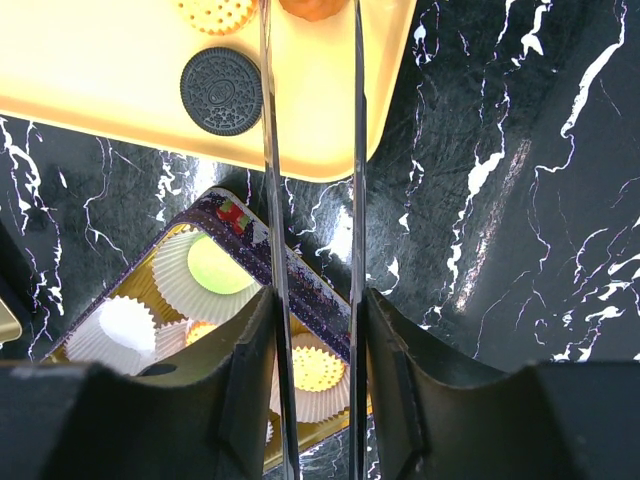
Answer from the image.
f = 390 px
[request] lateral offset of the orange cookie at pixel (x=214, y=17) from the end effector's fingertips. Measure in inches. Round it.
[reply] Close to 2 in left.
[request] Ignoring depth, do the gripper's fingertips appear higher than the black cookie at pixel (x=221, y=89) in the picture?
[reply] No.
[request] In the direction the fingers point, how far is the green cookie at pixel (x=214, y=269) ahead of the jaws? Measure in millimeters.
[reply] 72 mm forward.
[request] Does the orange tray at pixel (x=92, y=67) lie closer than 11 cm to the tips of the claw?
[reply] No.
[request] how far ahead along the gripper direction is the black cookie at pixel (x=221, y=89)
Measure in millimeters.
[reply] Roughly 116 mm.
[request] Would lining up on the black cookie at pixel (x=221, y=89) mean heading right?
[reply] No.
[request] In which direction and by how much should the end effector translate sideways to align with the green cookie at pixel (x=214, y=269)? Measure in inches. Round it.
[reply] That's 3 in left.
